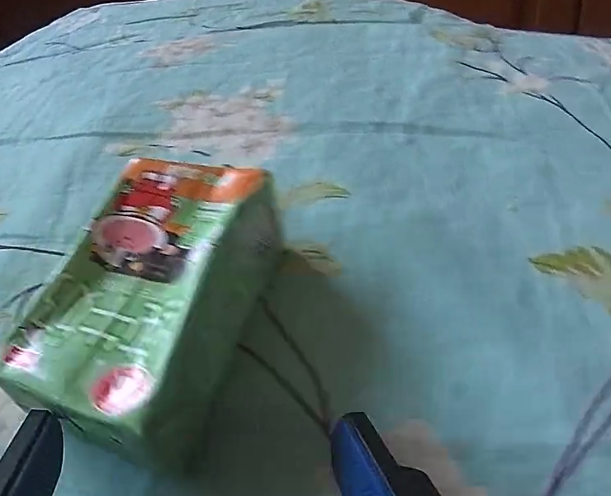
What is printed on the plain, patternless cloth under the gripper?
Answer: The cloth isn't plain; it has a floral pattern.
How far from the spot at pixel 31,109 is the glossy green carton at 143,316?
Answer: Around 0.202 meters, point to point.
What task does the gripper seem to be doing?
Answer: Picking up or placing a carton
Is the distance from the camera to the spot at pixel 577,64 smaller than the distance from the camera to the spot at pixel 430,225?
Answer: No.
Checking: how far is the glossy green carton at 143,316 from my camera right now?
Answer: Estimated at 0.114 meters.
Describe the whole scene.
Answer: A green packet with an orange end and printed pictures lies on a light blue cloth patterned with flowers, leaves and branches. The dark tips of a gripper show at the bottom edge, one of them with a blue face. Something dark reddish-brown is visible along the top of the view.
